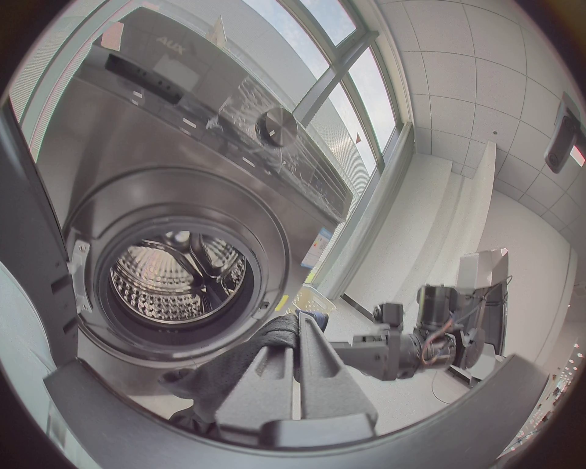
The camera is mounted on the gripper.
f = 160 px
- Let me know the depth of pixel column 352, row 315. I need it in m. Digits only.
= 1.87
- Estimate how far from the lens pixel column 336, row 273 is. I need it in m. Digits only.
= 1.89
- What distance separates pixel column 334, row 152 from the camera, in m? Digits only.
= 1.37
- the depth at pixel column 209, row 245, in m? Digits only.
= 0.53
